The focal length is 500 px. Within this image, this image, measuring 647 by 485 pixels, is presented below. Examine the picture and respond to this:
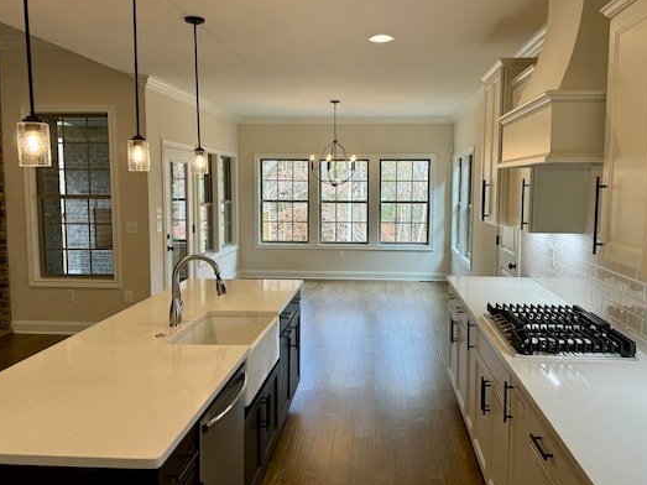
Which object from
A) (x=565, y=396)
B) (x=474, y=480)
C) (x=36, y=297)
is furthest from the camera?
(x=36, y=297)

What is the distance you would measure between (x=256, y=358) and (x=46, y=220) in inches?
160

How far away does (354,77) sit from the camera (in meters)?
5.07

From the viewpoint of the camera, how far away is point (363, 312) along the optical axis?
6396mm

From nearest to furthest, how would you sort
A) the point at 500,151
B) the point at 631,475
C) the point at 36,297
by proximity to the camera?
the point at 631,475
the point at 500,151
the point at 36,297

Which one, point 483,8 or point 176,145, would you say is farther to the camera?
point 176,145

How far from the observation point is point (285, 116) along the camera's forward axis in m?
8.31

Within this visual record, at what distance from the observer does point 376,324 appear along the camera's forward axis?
583 cm

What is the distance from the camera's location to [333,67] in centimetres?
467

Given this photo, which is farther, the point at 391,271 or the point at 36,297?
the point at 391,271

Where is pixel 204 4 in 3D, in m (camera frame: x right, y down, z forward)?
(-0.73, -1.46, 3.06)

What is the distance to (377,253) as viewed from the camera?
27.9ft

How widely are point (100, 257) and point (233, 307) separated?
123 inches

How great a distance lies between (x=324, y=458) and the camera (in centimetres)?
304

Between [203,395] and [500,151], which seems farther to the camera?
[500,151]

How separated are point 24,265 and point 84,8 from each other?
3.26 metres

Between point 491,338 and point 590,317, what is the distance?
2.03 feet

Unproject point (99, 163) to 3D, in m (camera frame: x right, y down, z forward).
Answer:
(-2.35, -0.83, 5.33)

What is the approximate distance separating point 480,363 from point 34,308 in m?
4.84

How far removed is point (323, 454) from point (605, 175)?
7.33 feet

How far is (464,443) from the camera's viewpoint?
316 cm

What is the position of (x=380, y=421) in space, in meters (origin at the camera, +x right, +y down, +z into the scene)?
(0.40, 1.24, 3.48)

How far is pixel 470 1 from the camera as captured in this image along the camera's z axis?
293 centimetres
